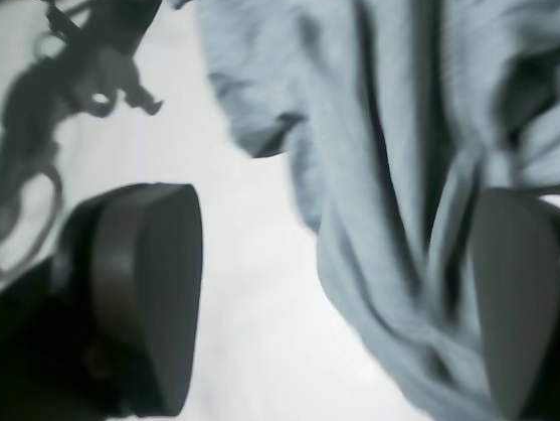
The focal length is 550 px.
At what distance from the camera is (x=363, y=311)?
335mm

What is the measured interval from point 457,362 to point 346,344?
7.1 centimetres

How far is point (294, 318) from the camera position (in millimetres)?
360

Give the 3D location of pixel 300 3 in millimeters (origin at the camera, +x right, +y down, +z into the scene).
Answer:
(15, -137, 381)

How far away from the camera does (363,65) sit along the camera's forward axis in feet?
1.15

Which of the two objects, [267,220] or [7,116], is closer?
[267,220]

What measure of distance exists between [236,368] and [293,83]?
0.20 meters

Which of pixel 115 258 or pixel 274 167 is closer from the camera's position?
pixel 115 258

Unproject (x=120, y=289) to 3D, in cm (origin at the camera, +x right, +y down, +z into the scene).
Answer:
(-2.3, 1.2, 8.2)

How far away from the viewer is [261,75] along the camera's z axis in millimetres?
393

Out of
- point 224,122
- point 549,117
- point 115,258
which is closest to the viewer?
point 115,258

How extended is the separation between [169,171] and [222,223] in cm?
6.6

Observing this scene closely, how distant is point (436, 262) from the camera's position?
311 millimetres

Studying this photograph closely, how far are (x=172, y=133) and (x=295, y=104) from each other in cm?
11.2

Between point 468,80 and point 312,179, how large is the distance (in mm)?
115

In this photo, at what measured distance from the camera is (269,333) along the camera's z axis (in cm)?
36.7

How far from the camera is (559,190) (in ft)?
0.94

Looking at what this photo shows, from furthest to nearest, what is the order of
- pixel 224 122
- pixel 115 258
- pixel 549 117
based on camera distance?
pixel 224 122, pixel 549 117, pixel 115 258

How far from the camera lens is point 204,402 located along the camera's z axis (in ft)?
1.26

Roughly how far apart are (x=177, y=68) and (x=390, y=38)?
18.1 cm

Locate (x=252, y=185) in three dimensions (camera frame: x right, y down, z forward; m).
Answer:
(-0.018, -0.016, 0.393)

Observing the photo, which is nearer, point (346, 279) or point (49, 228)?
point (346, 279)

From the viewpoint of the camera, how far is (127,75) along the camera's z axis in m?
0.47
